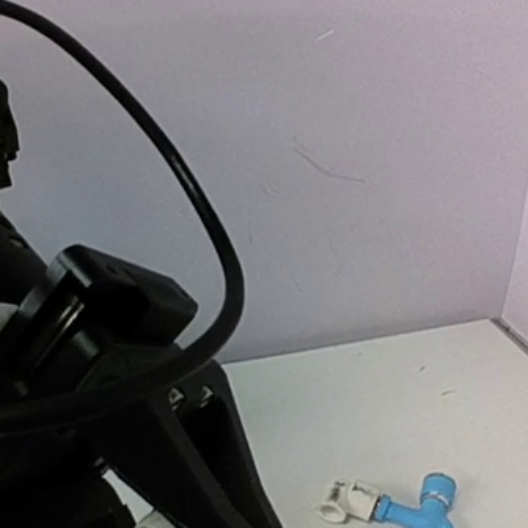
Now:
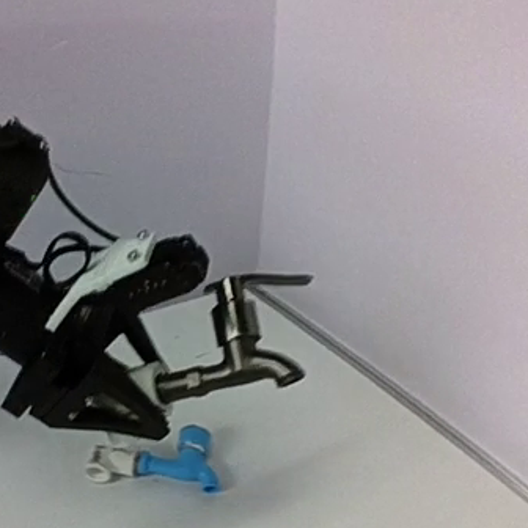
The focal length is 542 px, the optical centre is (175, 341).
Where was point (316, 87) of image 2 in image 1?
out of view
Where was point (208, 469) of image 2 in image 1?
[448, 524]
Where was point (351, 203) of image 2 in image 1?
out of view
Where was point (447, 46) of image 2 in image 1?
out of view
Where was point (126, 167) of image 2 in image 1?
[390, 177]
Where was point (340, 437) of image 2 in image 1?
out of view
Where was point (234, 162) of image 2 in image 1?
[498, 185]
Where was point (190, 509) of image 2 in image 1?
out of view
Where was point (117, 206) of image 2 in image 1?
[376, 219]
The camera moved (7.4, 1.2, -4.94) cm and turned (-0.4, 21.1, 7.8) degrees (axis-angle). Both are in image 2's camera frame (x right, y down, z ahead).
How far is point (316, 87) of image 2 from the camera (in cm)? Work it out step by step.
In image 1: out of view, so can't triangulate
Depth ≈ 78.1 cm
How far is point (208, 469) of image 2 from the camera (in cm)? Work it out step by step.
In image 1: (448, 524)
Lens distortion: too large to triangulate
Depth ≈ 61.2 cm
